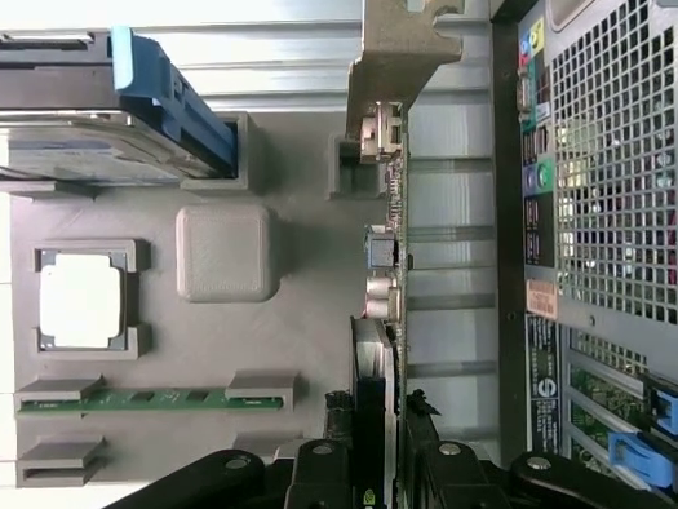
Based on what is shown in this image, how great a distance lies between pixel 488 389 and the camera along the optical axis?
0.977ft

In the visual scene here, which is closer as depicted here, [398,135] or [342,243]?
[398,135]

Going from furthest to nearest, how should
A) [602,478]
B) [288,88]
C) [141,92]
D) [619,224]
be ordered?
[288,88] > [619,224] > [141,92] > [602,478]

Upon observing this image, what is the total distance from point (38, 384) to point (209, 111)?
183 mm

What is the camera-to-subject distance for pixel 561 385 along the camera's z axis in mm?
282

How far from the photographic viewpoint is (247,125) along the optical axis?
0.250 meters

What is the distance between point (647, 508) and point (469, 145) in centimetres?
23.7

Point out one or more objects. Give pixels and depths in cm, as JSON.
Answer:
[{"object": "tray", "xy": [292, 327], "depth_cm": 29.2}, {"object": "gpu", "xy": [388, 262], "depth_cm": 14.9}]

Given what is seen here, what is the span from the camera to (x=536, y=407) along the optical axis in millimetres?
281

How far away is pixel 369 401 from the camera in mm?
138

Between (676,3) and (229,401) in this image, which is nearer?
(676,3)

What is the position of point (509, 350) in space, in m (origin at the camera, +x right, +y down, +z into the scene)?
(0.095, 0.054, 0.281)

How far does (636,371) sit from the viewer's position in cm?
17.6

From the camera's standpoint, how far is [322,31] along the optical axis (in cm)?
29.3

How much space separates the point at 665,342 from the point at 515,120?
0.156 meters

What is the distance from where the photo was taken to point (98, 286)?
0.274 m

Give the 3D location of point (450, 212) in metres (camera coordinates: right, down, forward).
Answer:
(0.065, -0.025, 0.296)

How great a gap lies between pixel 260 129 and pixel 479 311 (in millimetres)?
165
